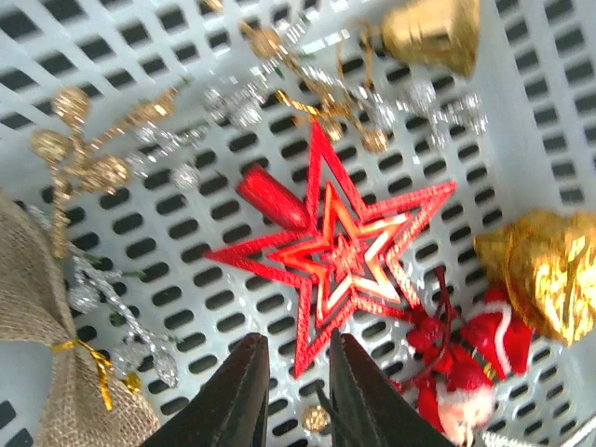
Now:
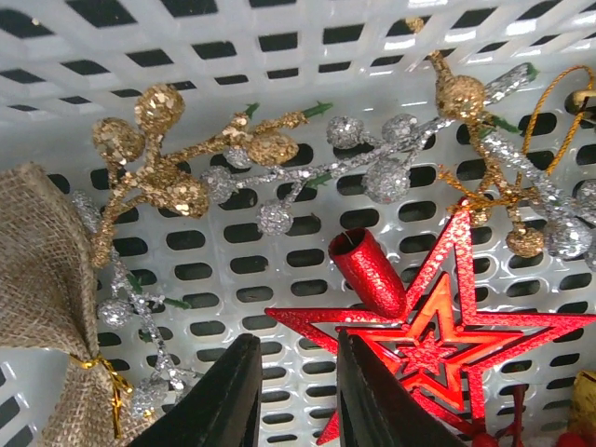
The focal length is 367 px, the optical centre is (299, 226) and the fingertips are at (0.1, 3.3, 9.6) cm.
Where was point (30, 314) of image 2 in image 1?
[10, 304]
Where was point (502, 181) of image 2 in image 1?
[333, 99]
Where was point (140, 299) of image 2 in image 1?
[102, 280]
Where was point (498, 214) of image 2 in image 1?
[350, 130]
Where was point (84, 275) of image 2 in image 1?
[49, 268]
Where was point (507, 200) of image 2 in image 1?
[342, 111]
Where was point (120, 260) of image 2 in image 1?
[78, 249]
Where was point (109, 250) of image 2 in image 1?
[66, 244]
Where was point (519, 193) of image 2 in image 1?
[348, 105]
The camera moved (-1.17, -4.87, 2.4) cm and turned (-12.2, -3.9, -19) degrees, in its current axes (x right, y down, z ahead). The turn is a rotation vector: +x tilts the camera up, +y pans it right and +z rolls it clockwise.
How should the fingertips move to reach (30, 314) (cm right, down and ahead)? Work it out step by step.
In image 1: (10, 304)
Lens distortion: small
Without the rotation = (10, 304) rotated by (12.2, 3.9, 19) degrees = (50, 135)
Disparity in y = 135 - 314 = -179 px
Pixels from centre = 135 - 226 = -91 px
Depth = (focal length * move down - pixels from centre * move ahead) / disparity = (367 * (-4.87) - (-91) * 2.4) / (-179) = (-1787.29 - (-218.4)) / (-179) = -1568.89 / (-179) = 8.8 cm
Right of the camera = (x - centre x) * depth / focal length = (30 - 299) * 8.8 / 367 = -6.5 cm
Down from the camera = (y - centre y) * depth / focal length = (314 - 226) * 8.8 / 367 = 2.1 cm
Offset = (right, down, depth) - fingertips = (-6.5, 2.1, 8.8) - (0.1, 3.3, 9.6) = (-6.6, -1.2, -0.8) cm
Is that point where the fingertips would close? no
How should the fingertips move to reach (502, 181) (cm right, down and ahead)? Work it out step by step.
In image 1: (333, 99)
Lens distortion: small
Without the rotation = (333, 99) rotated by (12.2, 3.9, 19) degrees = (421, 27)
Disparity in y = 27 - 181 = -154 px
Pixels from centre = 27 - 226 = -199 px
Depth = (focal length * move down - pixels from centre * move ahead) / disparity = (367 * (-4.87) - (-199) * 2.4) / (-154) = (-1787.29 - (-477.6)) / (-154) = -1309.69 / (-154) = 8.5 cm
Right of the camera = (x - centre x) * depth / focal length = (502 - 299) * 8.5 / 367 = 4.7 cm
Down from the camera = (y - centre y) * depth / focal length = (181 - 226) * 8.5 / 367 = -1.0 cm
Offset = (right, down, depth) - fingertips = (4.7, -1.0, 8.5) - (0.1, 3.3, 9.6) = (4.6, -4.3, -1.1) cm
Is that point where the fingertips would close? no
